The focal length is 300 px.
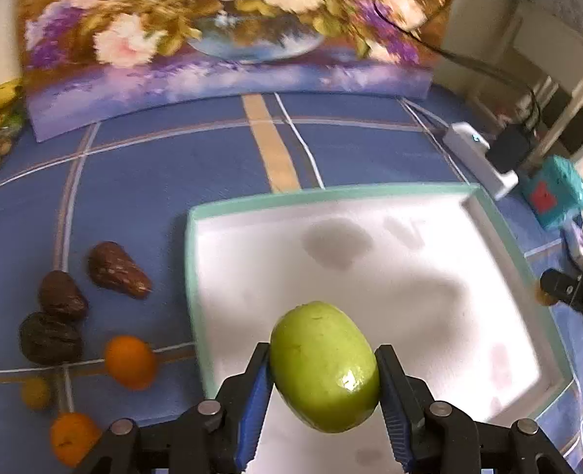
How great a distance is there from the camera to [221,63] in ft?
1.057

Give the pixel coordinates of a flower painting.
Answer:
(228, 11)

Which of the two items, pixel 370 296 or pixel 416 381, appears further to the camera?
pixel 370 296

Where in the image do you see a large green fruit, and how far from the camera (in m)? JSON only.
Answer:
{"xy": [324, 367], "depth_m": 0.087}

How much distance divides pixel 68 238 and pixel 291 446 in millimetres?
247

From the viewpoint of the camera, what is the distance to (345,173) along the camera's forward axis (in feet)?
0.949

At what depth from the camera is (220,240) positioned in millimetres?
232

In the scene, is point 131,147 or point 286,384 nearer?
point 286,384

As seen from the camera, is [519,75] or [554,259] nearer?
[554,259]

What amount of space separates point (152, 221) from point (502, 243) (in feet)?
1.110

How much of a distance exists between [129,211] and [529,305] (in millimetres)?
390

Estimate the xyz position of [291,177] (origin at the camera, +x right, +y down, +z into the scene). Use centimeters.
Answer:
(0.0, -5.5, 27.4)

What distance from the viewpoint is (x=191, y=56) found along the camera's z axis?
0.997 feet

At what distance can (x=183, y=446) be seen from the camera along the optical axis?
5.5cm

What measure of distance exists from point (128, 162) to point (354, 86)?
0.317 meters

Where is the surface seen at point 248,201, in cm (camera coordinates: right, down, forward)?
(-3.3, -2.7, 22.4)

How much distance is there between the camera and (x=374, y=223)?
0.860 feet

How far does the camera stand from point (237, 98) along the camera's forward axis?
356mm

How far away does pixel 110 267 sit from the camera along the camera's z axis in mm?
183
